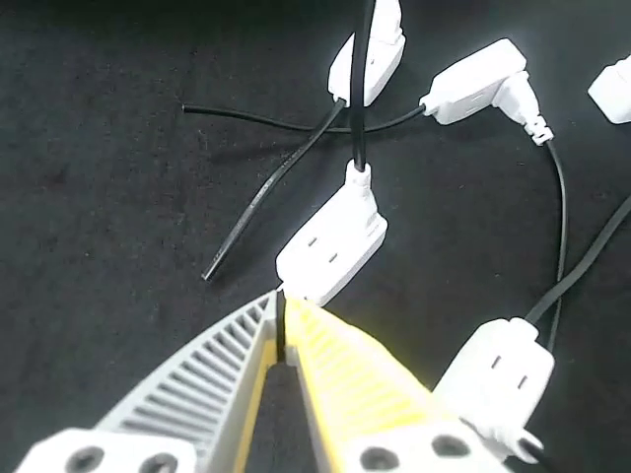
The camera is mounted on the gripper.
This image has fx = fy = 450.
Let me know the depth of the point at [155, 385]. Tell me briefly. About 8.8 cm.
Are the camera and the point at [614, 171] separated by more than 15 cm? yes
Okay, the point at [579, 348] versus the point at [342, 431]: which one's closer to the camera? Answer in a sentence. That would be the point at [342, 431].
Checking: how far is the point at [566, 275] from my camera right now? Answer in a sentence. I'd estimate 21.3 cm.
I need to know which is nearer the camera, the point at [529, 328] or the point at [444, 260]. Answer in a sentence. It looks like the point at [529, 328] is nearer.
